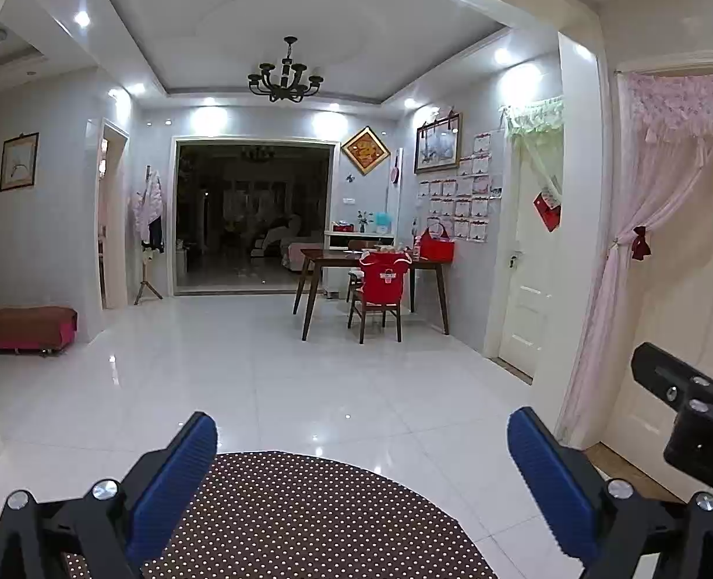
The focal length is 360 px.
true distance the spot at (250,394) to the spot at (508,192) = 8.0 feet
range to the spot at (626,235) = 4.2 feet
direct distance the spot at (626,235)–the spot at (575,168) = 1.5 feet
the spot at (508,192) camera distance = 8.7 feet
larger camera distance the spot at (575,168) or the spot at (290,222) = The spot at (290,222)
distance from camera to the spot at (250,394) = 7.0 feet
